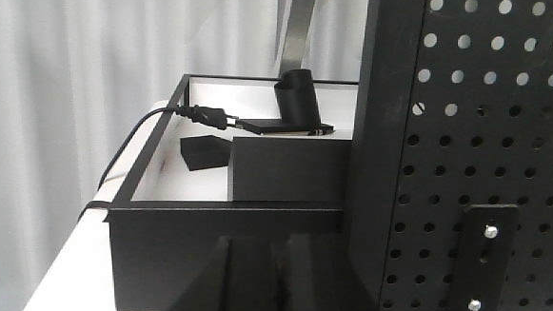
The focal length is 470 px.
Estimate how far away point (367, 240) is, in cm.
24.4
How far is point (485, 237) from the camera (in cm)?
24.5
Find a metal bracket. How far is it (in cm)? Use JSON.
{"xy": [490, 225], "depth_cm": 24.4}
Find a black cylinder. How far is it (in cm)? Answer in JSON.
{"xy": [295, 93], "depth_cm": 60.1}
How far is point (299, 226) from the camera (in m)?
0.27
